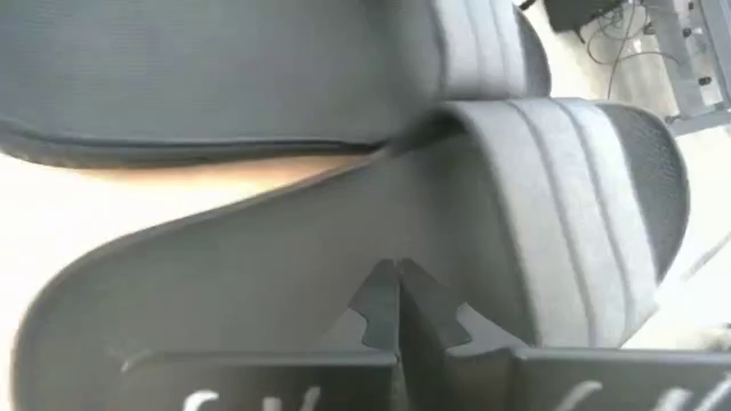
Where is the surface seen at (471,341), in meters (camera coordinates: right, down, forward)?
(0.018, 0.022, 0.060)

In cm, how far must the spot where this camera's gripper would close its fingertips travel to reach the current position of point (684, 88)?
261.1

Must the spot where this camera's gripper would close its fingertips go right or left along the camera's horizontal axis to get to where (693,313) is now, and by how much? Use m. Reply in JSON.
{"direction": "right", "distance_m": 1.968}

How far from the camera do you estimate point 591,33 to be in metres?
2.025

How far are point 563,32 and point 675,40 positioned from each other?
22.85 inches

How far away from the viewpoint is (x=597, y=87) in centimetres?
201.6

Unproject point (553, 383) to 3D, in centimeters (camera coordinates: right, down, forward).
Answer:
(1.9, 1.7, 3.6)

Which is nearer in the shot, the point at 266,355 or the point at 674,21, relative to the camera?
the point at 266,355

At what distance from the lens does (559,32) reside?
1.911 metres

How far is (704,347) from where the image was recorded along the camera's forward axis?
7.170 ft

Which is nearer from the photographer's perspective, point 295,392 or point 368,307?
point 295,392

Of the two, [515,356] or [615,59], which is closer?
[515,356]

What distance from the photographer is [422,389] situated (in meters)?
0.076

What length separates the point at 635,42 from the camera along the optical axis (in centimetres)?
204.1

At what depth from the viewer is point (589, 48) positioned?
2.017m

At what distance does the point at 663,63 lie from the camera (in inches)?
78.89

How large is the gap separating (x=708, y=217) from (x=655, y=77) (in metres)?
1.095

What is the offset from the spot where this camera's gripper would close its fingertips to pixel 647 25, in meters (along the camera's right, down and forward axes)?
(1.521, -1.002, 1.864)

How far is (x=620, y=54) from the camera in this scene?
2089 mm

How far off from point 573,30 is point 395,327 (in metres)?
2.381

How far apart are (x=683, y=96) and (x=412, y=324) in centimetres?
264.0

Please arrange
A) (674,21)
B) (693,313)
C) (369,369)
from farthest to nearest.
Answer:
(693,313) > (674,21) > (369,369)

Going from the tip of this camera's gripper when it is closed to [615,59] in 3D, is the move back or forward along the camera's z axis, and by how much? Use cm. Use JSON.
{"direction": "forward", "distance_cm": 197.1}

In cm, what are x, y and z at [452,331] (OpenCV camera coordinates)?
(1.6, 2.1, 6.4)

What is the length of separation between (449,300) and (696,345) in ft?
9.643

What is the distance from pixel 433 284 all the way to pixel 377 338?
28 millimetres

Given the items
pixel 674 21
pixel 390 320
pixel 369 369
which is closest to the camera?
pixel 369 369
